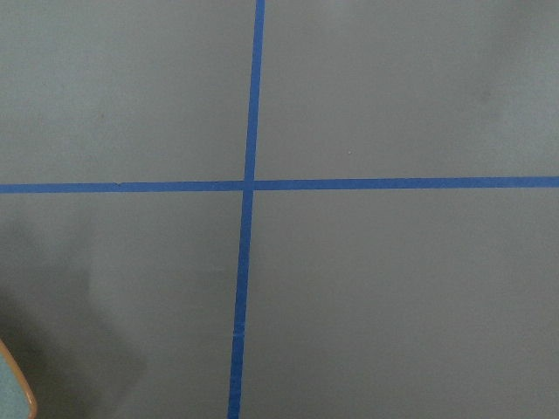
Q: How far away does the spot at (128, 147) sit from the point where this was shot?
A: 0.419 m.
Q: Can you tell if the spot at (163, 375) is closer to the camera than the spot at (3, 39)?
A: Yes.
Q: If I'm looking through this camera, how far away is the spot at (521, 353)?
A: 0.314 m.
